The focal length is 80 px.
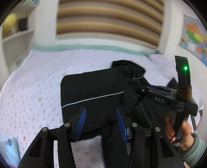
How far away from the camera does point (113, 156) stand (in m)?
0.168

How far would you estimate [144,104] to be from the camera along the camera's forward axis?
0.291 metres

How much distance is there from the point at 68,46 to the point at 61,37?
0.568 feet

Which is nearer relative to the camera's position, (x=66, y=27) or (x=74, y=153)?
(x=74, y=153)

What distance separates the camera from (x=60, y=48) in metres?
0.704

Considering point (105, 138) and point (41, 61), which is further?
point (41, 61)

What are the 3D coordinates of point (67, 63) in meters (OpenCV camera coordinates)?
(-0.253, -0.177, 0.536)

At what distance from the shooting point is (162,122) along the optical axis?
0.774 feet

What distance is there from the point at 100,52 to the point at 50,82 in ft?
1.798

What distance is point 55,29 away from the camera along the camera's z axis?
61.2cm

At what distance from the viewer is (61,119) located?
0.260 m

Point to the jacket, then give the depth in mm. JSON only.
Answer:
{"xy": [90, 88], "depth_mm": 196}

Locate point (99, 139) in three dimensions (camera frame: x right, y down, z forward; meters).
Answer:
(-0.009, 0.171, 0.224)

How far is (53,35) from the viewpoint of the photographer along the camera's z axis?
2.138 feet

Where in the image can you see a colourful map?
(194, 37)

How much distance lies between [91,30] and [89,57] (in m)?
0.380

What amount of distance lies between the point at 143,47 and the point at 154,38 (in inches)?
9.94

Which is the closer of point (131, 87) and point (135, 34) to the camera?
point (131, 87)

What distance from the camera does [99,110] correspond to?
0.181 metres
